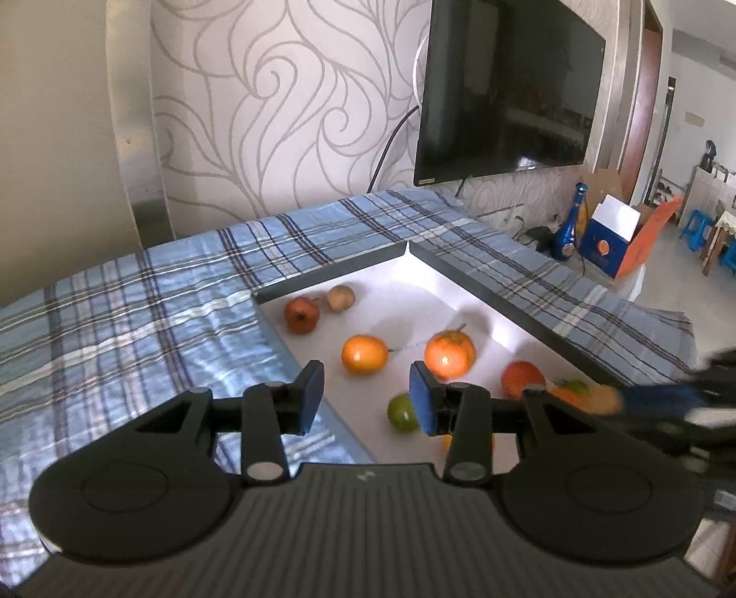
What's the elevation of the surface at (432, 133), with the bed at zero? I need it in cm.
8.6 centimeters
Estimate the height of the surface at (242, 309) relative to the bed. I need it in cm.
0.0 centimeters
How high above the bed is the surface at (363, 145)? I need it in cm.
4.9 centimeters
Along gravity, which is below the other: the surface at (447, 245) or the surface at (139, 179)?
the surface at (447, 245)
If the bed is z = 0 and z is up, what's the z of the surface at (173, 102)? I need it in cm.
17.8 centimeters
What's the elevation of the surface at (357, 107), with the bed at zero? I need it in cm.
12.6 centimeters
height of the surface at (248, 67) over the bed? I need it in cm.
21.4 centimeters
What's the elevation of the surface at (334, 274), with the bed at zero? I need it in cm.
2.9 centimeters
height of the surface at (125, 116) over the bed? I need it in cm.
18.1 centimeters
